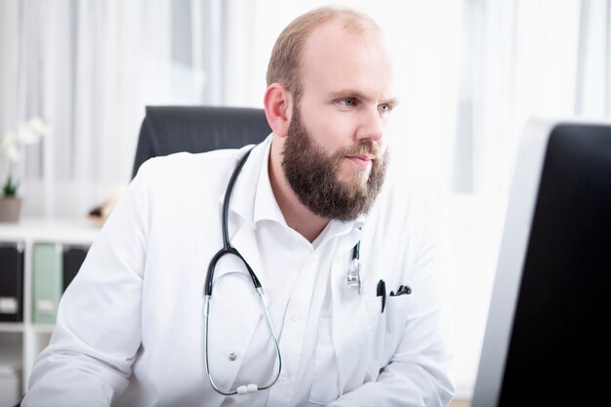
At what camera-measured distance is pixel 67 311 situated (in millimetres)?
1278

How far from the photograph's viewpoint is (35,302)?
7.78 feet

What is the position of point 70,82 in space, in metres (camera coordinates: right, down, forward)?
(-0.94, -0.49, 2.76)

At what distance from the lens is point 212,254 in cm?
133

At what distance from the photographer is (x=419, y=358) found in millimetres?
1343

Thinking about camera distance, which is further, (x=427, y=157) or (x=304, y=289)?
(x=427, y=157)

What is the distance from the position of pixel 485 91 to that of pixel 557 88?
0.28 meters

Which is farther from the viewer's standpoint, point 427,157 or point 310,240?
point 427,157

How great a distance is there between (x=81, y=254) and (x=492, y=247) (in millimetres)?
1567

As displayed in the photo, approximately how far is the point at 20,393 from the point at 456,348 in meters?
1.63

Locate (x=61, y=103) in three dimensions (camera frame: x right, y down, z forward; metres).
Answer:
(-0.98, -0.40, 2.76)

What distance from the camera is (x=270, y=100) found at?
1425mm

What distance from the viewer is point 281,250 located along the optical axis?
53.1 inches

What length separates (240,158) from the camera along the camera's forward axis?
1.49 meters

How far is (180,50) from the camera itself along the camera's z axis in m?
2.78

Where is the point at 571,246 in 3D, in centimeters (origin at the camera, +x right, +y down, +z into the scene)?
(23, 4, 60)

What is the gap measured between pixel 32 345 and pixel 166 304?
1342mm

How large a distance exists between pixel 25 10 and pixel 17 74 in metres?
0.25

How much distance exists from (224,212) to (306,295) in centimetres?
23

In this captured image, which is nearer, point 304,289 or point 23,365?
point 304,289

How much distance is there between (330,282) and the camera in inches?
52.4
